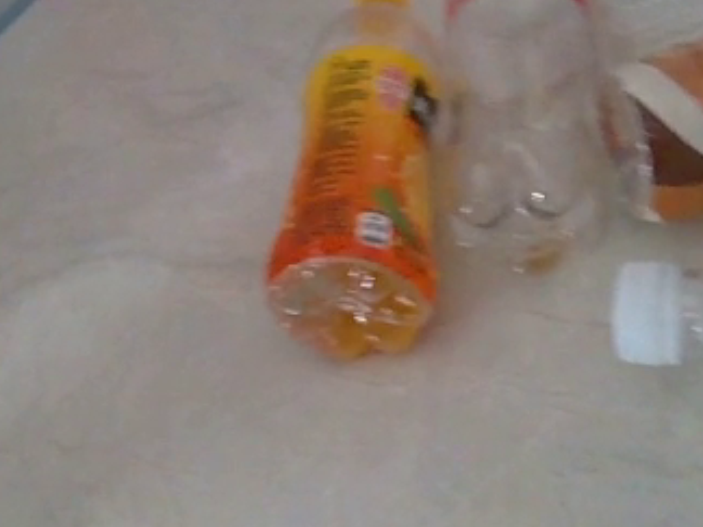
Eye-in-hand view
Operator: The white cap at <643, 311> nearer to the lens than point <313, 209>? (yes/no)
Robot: yes
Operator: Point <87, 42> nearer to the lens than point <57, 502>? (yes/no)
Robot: no
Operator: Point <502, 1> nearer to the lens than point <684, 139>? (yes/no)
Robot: no
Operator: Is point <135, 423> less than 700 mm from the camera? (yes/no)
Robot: yes
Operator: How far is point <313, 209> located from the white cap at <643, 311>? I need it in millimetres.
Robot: roughly 119 mm
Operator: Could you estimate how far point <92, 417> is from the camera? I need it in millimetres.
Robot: roughly 377 mm
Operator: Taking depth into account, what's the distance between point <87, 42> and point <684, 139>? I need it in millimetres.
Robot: roughly 475 mm
